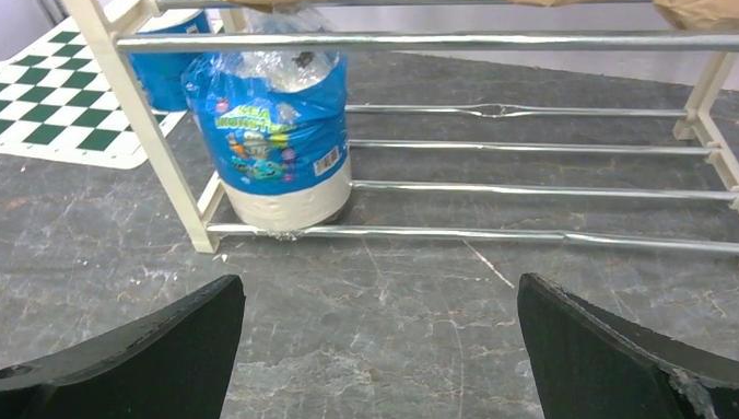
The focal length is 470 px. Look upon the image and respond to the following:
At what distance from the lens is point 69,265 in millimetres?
417

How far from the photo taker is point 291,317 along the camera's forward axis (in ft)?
1.179

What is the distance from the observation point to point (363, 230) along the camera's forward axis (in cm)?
38.5

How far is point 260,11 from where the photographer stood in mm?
291

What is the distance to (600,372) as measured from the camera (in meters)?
0.091

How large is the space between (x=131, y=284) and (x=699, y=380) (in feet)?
1.358

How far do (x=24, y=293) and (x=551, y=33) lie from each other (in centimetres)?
44.3

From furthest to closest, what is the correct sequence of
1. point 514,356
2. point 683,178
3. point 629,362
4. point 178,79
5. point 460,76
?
point 460,76, point 178,79, point 683,178, point 514,356, point 629,362

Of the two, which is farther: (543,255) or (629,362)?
(543,255)

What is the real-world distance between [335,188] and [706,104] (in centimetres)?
36.0

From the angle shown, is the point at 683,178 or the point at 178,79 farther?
the point at 178,79

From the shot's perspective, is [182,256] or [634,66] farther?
[634,66]

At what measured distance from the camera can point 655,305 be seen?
339 millimetres

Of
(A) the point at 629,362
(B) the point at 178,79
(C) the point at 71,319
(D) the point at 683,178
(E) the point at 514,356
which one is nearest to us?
(A) the point at 629,362

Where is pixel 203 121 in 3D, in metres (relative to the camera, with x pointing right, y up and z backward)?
(-0.110, 0.058, -0.321)

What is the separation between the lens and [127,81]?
0.293 meters

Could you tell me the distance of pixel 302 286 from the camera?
0.379m

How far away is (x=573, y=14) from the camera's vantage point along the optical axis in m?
0.547

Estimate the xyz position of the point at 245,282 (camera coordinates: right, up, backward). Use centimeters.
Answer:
(-10.1, -6.0, -38.6)

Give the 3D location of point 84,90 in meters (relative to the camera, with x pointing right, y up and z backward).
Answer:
(-0.367, 0.153, -0.624)

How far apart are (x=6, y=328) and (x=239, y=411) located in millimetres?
214

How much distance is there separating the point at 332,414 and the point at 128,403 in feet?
0.807

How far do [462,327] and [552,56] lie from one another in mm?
394
